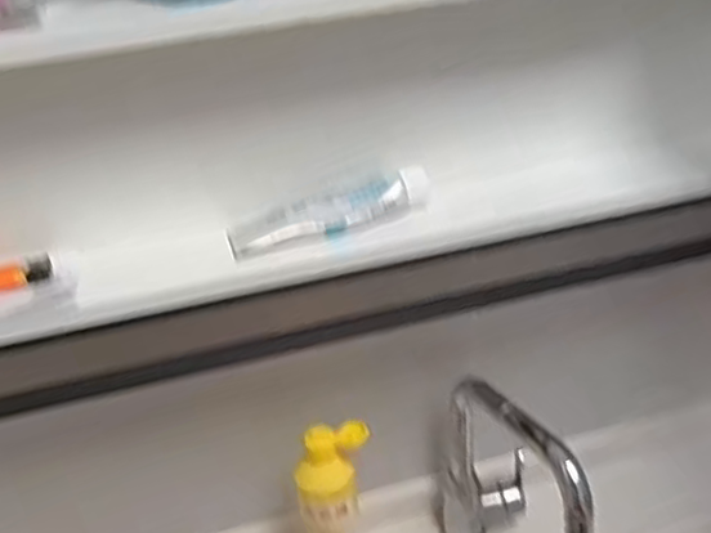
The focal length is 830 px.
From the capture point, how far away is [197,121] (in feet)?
2.11

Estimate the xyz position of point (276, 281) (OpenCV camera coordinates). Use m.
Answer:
(-0.072, 0.013, 0.754)

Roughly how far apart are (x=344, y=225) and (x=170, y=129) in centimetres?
15.5

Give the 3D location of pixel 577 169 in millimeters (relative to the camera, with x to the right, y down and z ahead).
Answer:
(195, -86, 728)

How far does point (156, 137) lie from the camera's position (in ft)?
2.12

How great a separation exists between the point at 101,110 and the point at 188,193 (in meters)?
0.09

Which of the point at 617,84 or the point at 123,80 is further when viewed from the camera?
the point at 617,84

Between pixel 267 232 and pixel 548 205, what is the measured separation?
0.25 metres

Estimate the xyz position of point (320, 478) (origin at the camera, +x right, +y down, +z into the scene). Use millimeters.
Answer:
(-31, 183, 722)

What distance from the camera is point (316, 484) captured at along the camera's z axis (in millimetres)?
723

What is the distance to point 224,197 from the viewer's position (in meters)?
0.66

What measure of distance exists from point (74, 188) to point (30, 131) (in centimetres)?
5.4

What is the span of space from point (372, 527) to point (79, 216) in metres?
0.48

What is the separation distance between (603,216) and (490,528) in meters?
0.36

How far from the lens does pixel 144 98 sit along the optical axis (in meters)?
0.63

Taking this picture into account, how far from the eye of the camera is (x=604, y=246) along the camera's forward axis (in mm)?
803

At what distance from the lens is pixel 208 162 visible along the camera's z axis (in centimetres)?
65.7

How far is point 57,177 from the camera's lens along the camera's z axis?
64.6 cm

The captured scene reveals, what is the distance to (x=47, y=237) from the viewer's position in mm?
659
